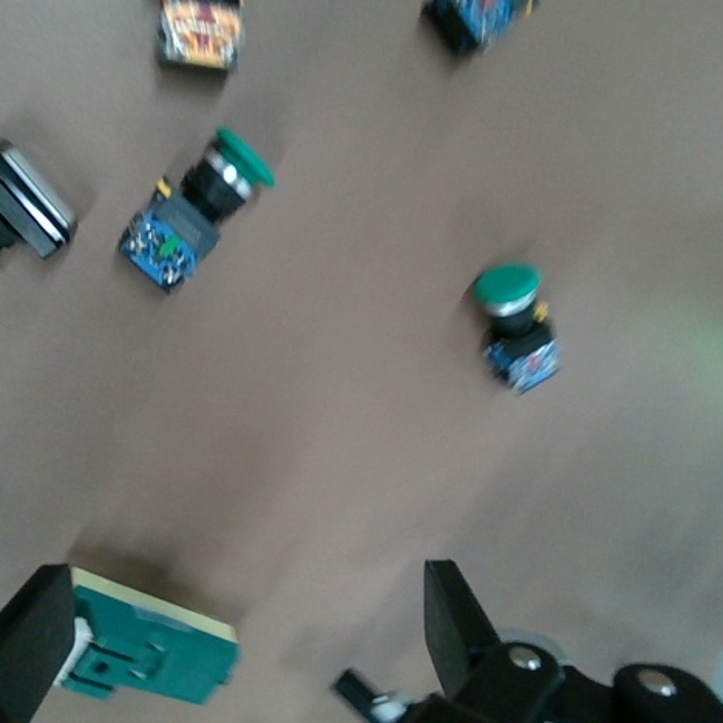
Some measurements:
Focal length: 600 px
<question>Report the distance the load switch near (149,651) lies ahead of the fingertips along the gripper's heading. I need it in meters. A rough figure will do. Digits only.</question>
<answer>0.18</answer>
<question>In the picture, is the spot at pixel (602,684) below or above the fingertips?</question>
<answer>below</answer>
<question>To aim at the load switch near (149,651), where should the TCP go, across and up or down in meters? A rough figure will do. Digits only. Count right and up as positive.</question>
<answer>-0.07, -0.14</answer>
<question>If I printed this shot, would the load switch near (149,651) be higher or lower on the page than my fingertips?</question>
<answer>lower</answer>
